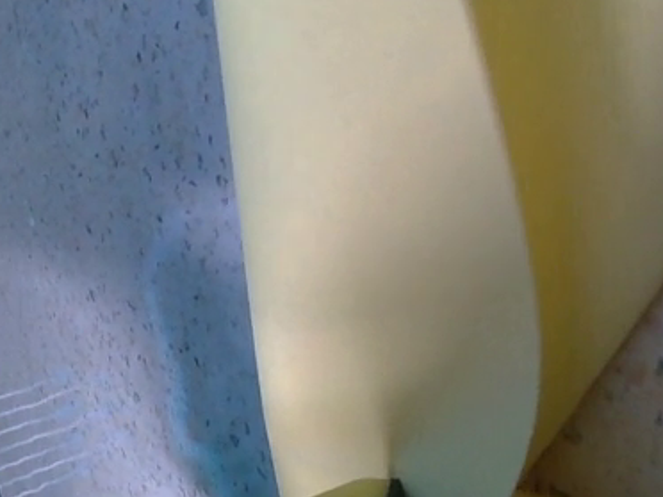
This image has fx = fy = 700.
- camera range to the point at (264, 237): 4.2 inches
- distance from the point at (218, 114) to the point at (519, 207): 3.1 inches
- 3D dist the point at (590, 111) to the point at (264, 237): 2.3 inches
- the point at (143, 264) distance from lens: 7.4 inches
